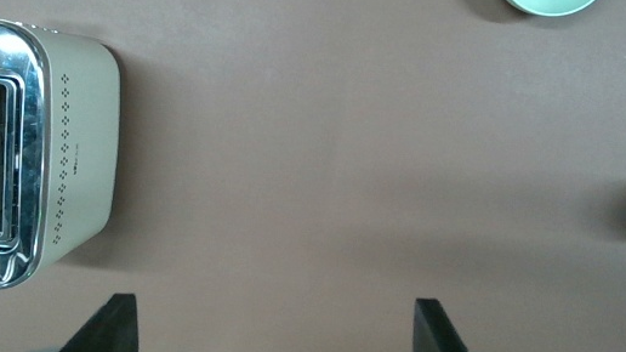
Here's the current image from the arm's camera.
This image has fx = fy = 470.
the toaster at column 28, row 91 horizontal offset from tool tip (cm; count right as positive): -23.5
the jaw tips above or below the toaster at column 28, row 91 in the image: below
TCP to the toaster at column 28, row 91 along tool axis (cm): 25.6
